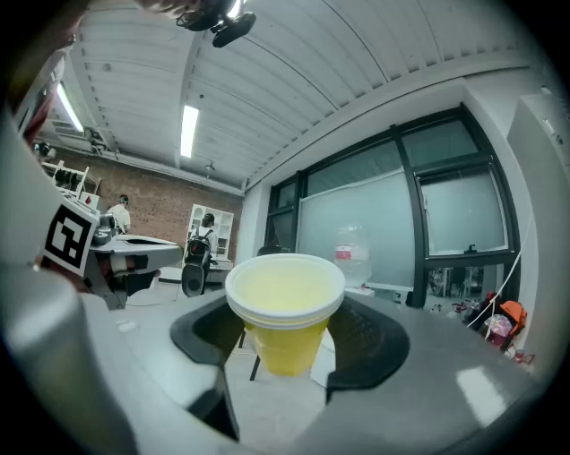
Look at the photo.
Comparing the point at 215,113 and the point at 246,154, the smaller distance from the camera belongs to the point at 215,113.
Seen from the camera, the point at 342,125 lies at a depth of 1.35 meters.
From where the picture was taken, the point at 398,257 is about 1.05 meters away.
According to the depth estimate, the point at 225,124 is 1.70 meters from the camera.
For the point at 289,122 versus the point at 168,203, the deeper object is the point at 168,203.
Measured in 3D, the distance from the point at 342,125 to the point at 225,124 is 1.72 meters.
